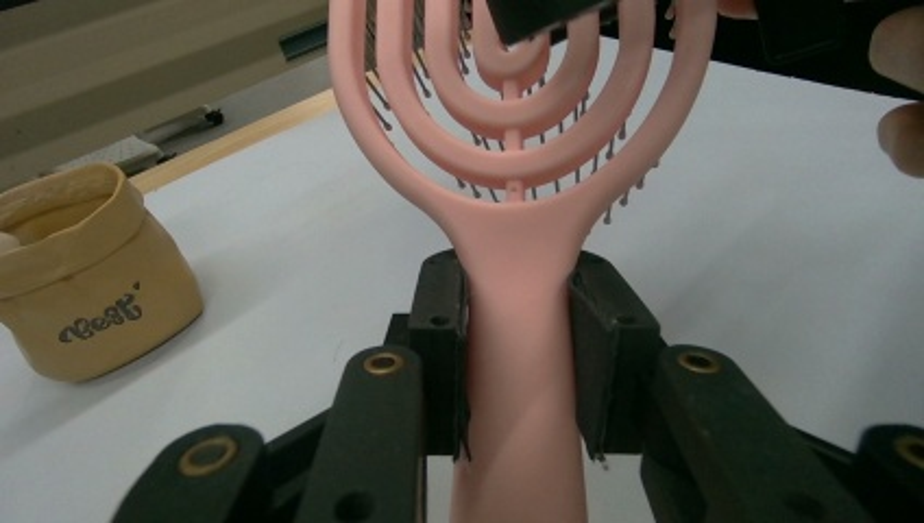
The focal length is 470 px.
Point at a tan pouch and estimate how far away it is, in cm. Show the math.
Location: (101, 297)
Opposite edges: (33, 182), (129, 358)
Span in pixels = sqrt((129 - 33)**2 + (358 - 182)**2) = 200 px
Physical span ~ 9.8 cm
Depth = focal length * physical span / span in pixels = 470 * 9.8 / 200 = 23.0 cm
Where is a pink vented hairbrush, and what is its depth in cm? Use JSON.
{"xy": [511, 127], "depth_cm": 8.0}
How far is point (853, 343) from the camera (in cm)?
18.6
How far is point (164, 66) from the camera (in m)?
1.224
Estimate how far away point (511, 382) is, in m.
0.076
